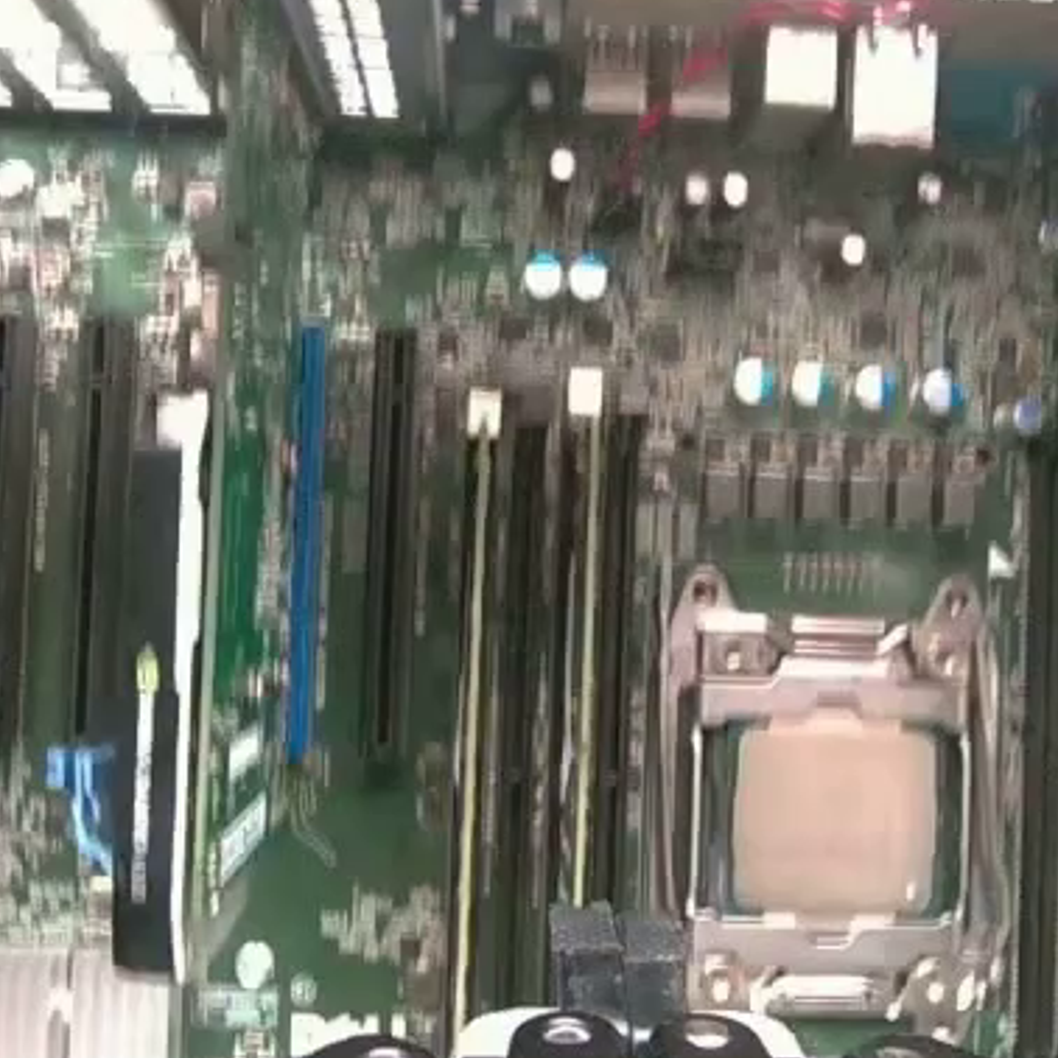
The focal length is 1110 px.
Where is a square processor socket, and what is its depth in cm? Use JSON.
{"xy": [838, 790], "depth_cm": 23.5}
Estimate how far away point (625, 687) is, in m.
0.238
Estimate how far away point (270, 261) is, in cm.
19.3
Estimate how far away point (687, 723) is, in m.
0.237
